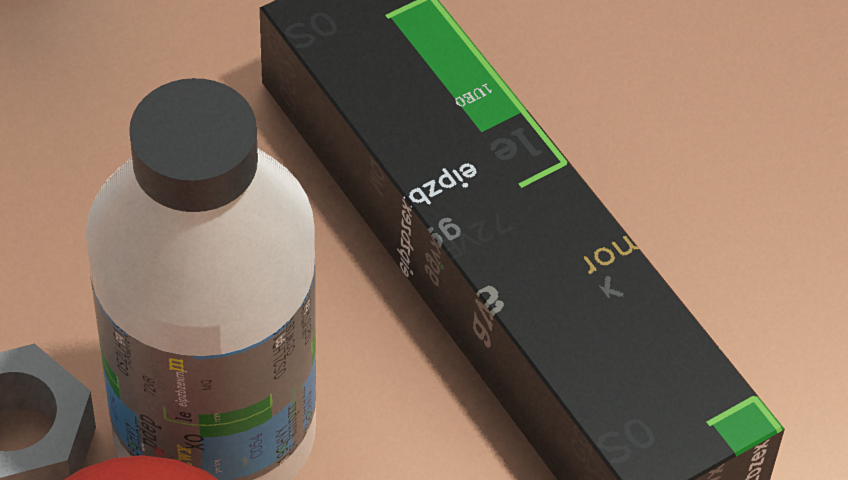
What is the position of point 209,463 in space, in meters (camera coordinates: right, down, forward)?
(-0.057, 0.059, 0.692)

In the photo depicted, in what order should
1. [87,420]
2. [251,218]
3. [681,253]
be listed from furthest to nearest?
[681,253] → [87,420] → [251,218]

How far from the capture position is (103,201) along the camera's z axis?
0.645m

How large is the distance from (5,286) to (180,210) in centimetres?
15.2

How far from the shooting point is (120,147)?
78.4cm

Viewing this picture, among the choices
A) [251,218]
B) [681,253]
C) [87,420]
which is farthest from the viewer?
[681,253]

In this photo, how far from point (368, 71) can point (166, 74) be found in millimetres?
77

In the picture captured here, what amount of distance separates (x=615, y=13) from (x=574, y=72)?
2.7 cm

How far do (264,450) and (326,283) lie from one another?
7.8cm

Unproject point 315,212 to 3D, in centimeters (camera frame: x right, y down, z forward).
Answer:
(-3.2, -0.8, 77.3)

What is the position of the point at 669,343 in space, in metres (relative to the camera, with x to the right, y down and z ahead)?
(0.066, 0.028, 0.706)

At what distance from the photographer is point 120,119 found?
0.790 meters

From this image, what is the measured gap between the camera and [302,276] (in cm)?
64.7

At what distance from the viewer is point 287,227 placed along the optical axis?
640mm

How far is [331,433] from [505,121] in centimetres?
10.2

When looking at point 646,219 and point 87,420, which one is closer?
point 87,420

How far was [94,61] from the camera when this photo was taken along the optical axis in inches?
31.56

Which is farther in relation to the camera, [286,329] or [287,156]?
[287,156]

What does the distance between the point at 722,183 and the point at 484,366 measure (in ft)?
0.334

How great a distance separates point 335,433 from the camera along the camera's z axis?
731 mm

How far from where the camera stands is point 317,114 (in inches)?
30.11

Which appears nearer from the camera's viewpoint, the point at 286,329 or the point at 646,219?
the point at 286,329

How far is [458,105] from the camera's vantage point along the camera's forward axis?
0.749m
